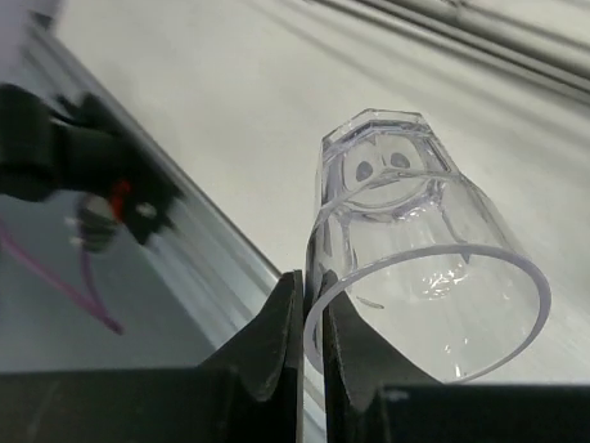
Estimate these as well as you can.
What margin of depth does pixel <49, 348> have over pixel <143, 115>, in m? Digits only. 0.109
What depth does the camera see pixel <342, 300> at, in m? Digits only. 0.115
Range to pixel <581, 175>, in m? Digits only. 0.257
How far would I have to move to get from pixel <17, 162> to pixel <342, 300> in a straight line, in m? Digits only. 0.383
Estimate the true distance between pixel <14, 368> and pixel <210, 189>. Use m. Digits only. 0.439
